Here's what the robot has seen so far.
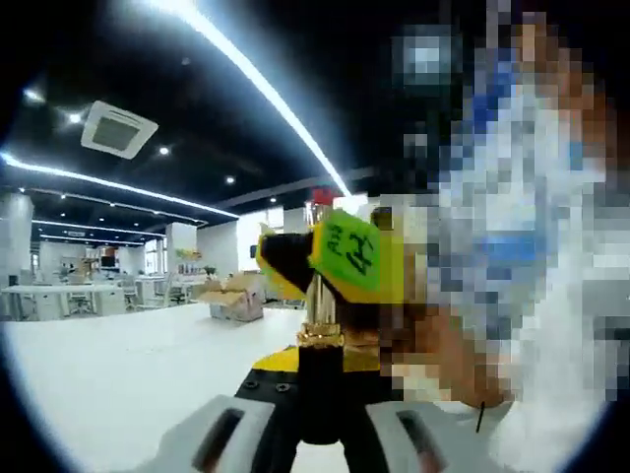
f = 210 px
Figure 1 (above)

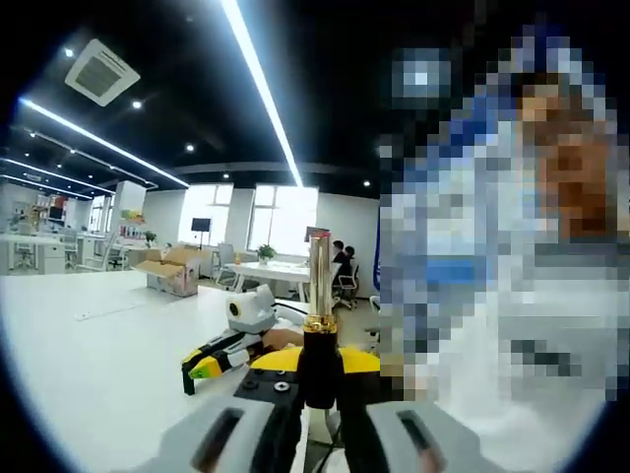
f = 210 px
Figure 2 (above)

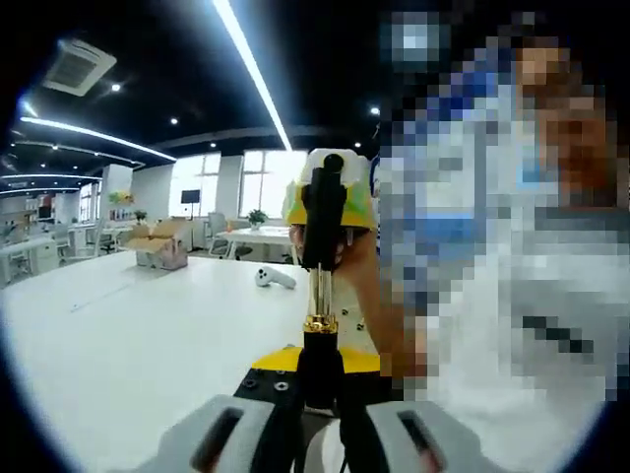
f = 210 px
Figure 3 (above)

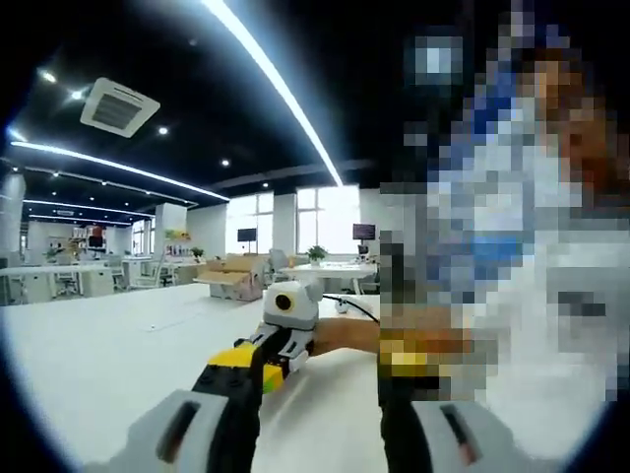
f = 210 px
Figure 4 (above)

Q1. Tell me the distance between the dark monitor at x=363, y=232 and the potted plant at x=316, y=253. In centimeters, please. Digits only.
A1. 169

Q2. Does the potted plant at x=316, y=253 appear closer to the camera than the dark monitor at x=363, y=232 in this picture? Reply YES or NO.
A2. YES.

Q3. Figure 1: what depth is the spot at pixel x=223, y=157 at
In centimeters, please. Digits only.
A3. 309

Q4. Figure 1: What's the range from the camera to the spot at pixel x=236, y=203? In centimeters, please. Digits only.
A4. 494

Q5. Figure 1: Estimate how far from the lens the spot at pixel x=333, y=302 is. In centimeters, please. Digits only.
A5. 7

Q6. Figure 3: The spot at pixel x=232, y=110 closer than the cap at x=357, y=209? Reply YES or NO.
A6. NO.

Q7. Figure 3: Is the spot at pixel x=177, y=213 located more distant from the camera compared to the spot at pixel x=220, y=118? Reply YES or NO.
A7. YES.

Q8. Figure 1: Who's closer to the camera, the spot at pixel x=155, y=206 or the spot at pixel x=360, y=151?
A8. spot at pixel x=360, y=151

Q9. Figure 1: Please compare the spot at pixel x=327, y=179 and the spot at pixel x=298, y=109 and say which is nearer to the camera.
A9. spot at pixel x=298, y=109

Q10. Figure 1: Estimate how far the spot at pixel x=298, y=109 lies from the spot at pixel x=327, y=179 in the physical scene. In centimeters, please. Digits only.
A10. 220

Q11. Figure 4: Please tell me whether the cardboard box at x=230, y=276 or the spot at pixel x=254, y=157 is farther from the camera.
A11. spot at pixel x=254, y=157

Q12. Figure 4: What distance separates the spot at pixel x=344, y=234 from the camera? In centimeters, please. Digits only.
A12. 503

